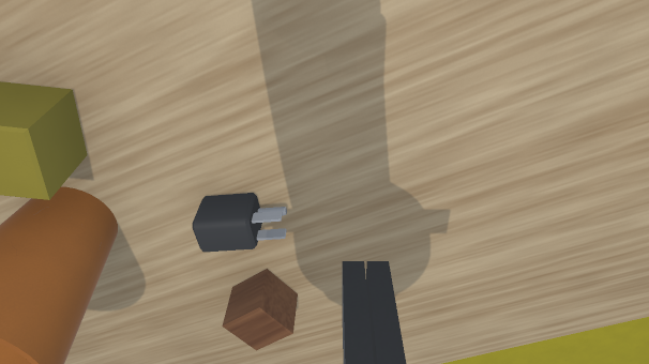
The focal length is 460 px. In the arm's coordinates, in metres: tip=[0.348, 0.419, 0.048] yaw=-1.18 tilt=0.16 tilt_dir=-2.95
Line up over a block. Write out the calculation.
Block: at (34, 139)
Spot straight below the gripper: (358, 98)
Offset right in the image: about -0.139 m
Offset up in the image: about -0.002 m
Image right, in the arm's axes = (cos(yaw), sin(yaw)) = (cos(-1.18), sin(-1.18)) = (0.381, -0.925)
Image up, in the arm's axes = (-sin(yaw), cos(yaw)) = (0.925, 0.381)
Move = offset right * image right + offset up * image up = -0.139 * (0.381, -0.925) + (-0.002) * (0.925, 0.381) = (-0.055, 0.128) m
Goal = tip + move = (0.348, 0.419) + (-0.055, 0.128) = (0.293, 0.547) m
Distance to move = sqrt((-0.055)^2 + 0.128^2) = 0.139 m
Lined up before moving (within 0.02 m)? 0.139 >= 0.02, so no
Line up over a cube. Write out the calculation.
Cube: at (261, 309)
Spot straight below the gripper: (358, 98)
Offset right in the image: about -0.054 m
Offset up in the image: about -0.123 m
Image right, in the arm's axes = (cos(yaw), sin(yaw)) = (cos(-1.18), sin(-1.18)) = (0.381, -0.925)
Image up, in the arm's axes = (-sin(yaw), cos(yaw)) = (0.925, 0.381)
Move = offset right * image right + offset up * image up = -0.054 * (0.381, -0.925) + (-0.123) * (0.925, 0.381) = (-0.134, 0.003) m
Goal = tip + move = (0.348, 0.419) + (-0.134, 0.003) = (0.214, 0.422) m
Distance to move = sqrt((-0.134)^2 + 0.003^2) = 0.134 m
Lined up before moving (within 0.02 m)? 0.134 >= 0.02, so no
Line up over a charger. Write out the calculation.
Charger: at (235, 223)
Spot straight below the gripper: (358, 98)
Offset right in the image: about -0.062 m
Offset up in the image: about -0.060 m
Image right, in the arm's axes = (cos(yaw), sin(yaw)) = (cos(-1.18), sin(-1.18)) = (0.381, -0.925)
Image up, in the arm's axes = (-sin(yaw), cos(yaw)) = (0.925, 0.381)
Move = offset right * image right + offset up * image up = -0.062 * (0.381, -0.925) + (-0.060) * (0.925, 0.381) = (-0.079, 0.034) m
Goal = tip + move = (0.348, 0.419) + (-0.079, 0.034) = (0.269, 0.453) m
Distance to move = sqrt((-0.079)^2 + 0.034^2) = 0.086 m
Lined up before moving (within 0.02 m)? 0.086 >= 0.02, so no
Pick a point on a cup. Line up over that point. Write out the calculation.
Cup: at (44, 286)
Spot straight below the gripper: (358, 98)
Offset right in the image: about -0.140 m
Offset up in the image: about -0.062 m
Image right, in the arm's axes = (cos(yaw), sin(yaw)) = (cos(-1.18), sin(-1.18)) = (0.381, -0.925)
Image up, in the arm's axes = (-sin(yaw), cos(yaw)) = (0.925, 0.381)
Move = offset right * image right + offset up * image up = -0.140 * (0.381, -0.925) + (-0.062) * (0.925, 0.381) = (-0.111, 0.106) m
Goal = tip + move = (0.348, 0.419) + (-0.111, 0.106) = (0.237, 0.525) m
Distance to move = sqrt((-0.111)^2 + 0.106^2) = 0.153 m
Lined up before moving (within 0.02 m)? 0.153 >= 0.02, so no
